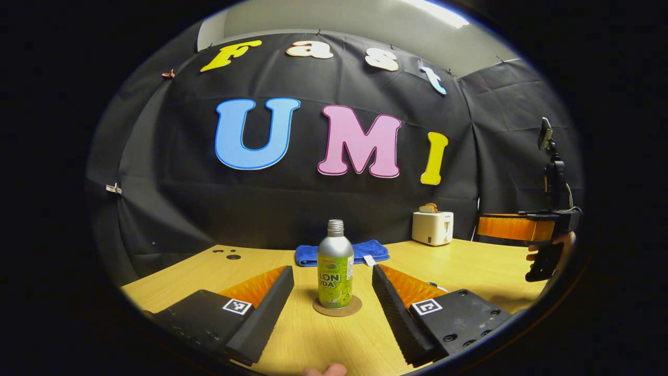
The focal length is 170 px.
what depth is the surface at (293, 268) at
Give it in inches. 17 in
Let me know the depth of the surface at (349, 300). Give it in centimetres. 24 cm
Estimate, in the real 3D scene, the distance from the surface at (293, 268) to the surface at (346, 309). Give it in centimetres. 25 cm
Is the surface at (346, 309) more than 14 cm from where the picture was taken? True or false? true
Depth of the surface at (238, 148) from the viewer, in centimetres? 50 cm
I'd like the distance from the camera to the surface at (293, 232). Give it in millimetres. 591 mm
